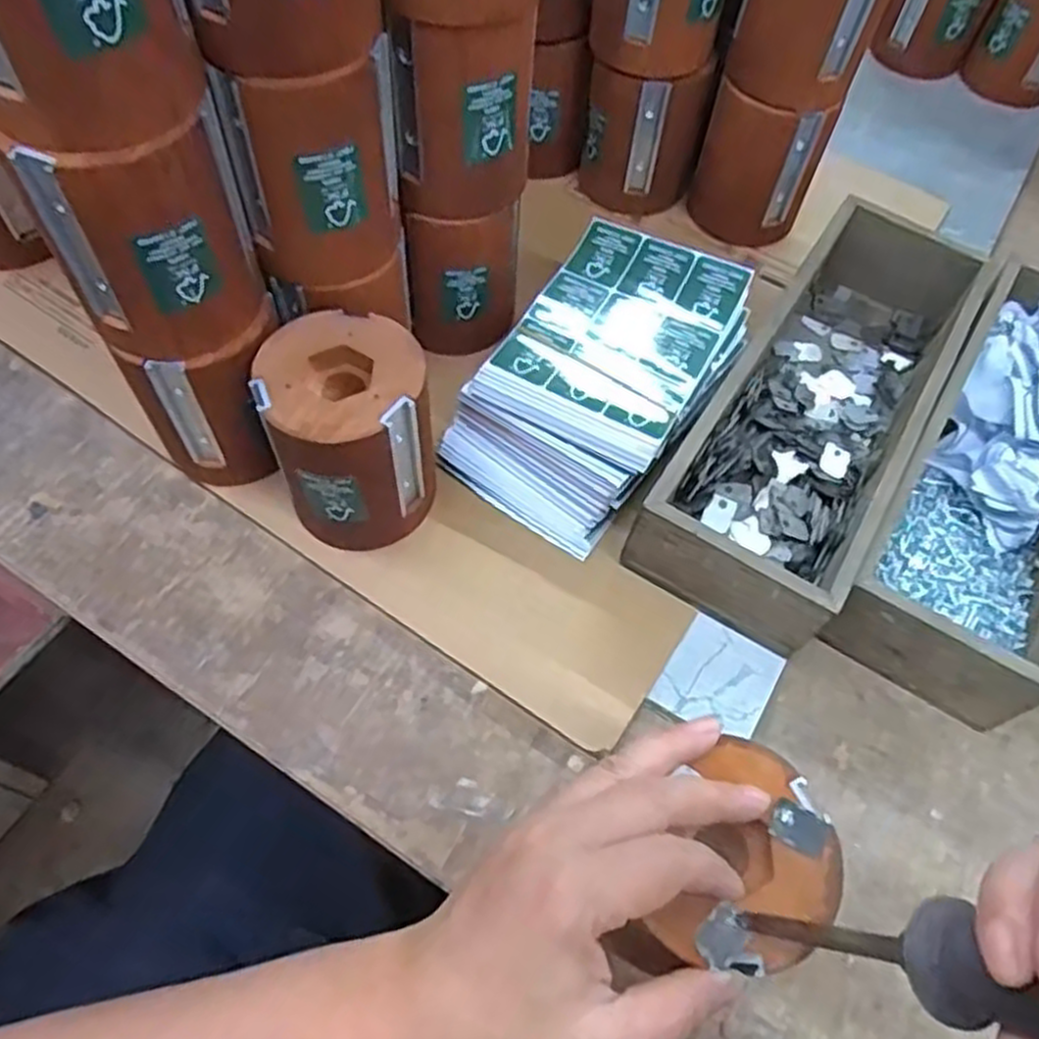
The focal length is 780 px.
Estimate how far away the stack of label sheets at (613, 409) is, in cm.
45.2
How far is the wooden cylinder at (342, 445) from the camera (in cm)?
40.2
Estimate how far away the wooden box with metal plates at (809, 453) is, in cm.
45.8
